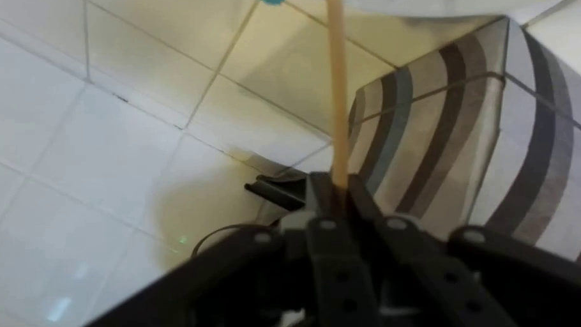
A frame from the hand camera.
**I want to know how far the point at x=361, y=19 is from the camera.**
roughly 25.0cm

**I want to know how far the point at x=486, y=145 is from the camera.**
roughly 19.6cm

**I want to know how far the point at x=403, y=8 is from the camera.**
roughly 21.2cm

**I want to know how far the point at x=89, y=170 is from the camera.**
roughly 44.2cm

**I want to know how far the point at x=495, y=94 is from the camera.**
roughly 20.3cm

